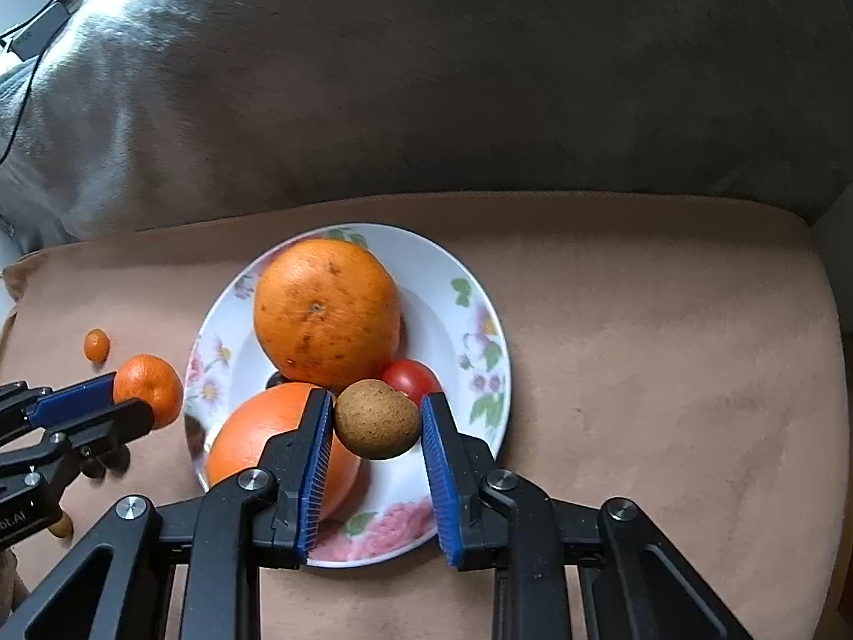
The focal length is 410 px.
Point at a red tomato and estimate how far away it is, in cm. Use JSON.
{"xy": [407, 376], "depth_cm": 18.1}
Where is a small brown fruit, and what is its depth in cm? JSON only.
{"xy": [378, 423], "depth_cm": 10.8}
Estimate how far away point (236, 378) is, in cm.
22.8
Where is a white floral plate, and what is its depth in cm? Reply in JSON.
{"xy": [451, 322], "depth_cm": 19.5}
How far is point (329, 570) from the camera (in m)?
0.178
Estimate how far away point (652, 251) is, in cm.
18.2
